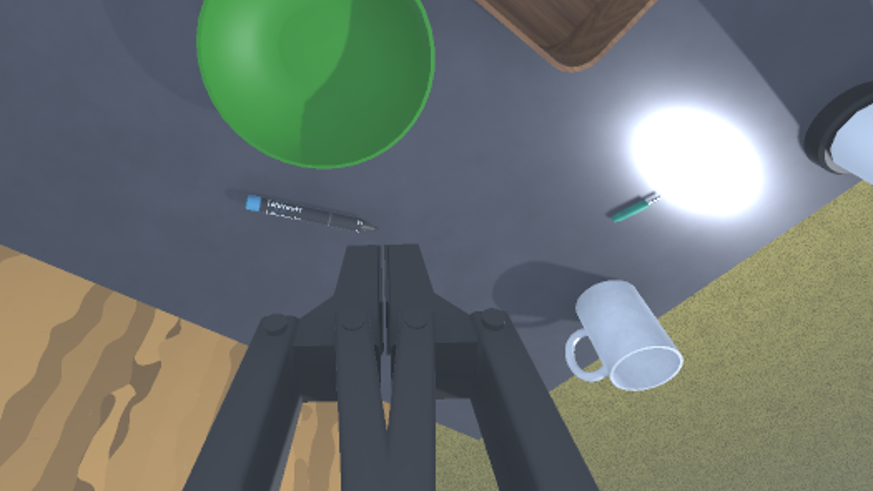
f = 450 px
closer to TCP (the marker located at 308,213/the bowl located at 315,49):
The bowl
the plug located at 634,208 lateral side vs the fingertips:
Right
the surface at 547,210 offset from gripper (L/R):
Right by 17.8 cm
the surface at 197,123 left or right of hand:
Left
